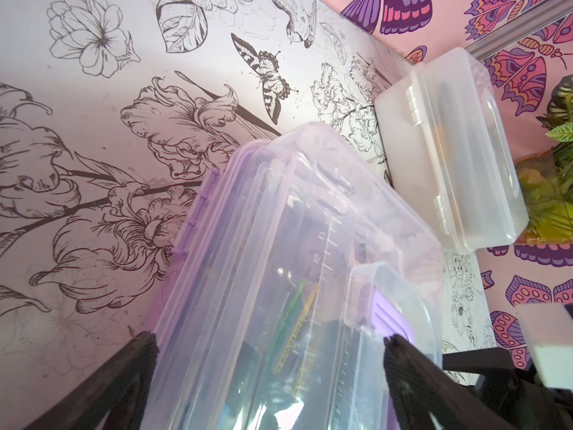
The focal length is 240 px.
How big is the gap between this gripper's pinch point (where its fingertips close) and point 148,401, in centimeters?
4.5

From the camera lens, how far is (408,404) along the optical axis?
0.289ft

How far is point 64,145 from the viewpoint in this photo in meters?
0.148

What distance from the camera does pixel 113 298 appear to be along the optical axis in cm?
15.2

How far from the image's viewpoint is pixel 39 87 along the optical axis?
14.4 cm

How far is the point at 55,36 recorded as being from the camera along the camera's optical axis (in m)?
0.153

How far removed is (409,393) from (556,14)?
2.546ft

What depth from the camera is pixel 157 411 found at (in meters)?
0.110

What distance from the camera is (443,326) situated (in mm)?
442

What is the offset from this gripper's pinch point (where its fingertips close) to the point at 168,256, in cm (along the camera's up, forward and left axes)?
(2.0, 8.1, 8.3)

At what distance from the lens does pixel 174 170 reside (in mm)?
189

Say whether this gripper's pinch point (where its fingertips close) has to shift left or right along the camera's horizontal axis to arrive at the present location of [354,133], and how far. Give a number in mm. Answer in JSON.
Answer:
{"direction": "right", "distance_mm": 105}

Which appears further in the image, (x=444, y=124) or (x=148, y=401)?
(x=444, y=124)

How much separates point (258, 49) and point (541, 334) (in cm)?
31.9

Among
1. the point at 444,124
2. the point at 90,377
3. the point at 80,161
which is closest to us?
the point at 90,377

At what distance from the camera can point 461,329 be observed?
0.486 meters

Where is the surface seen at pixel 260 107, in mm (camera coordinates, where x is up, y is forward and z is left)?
(108, 257, 29)

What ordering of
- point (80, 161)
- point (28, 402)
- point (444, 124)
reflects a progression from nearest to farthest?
point (28, 402) < point (80, 161) < point (444, 124)

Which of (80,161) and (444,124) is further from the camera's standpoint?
(444,124)

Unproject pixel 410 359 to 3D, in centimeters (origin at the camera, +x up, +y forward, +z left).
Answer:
(-4.6, 8.5, -4.2)

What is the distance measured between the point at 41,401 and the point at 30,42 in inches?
8.03

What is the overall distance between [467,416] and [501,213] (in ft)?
1.135

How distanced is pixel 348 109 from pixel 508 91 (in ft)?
1.550

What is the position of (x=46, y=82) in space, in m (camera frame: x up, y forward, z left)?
(0.081, 0.146, 0.157)

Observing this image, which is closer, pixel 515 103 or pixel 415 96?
pixel 415 96

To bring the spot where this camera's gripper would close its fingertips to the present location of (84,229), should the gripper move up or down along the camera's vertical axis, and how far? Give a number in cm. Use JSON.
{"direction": "up", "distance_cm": 4.0}

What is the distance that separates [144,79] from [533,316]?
30.4 cm
